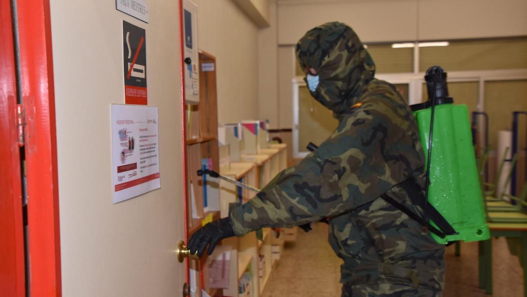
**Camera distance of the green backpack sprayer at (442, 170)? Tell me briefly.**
Depth: 214 cm.

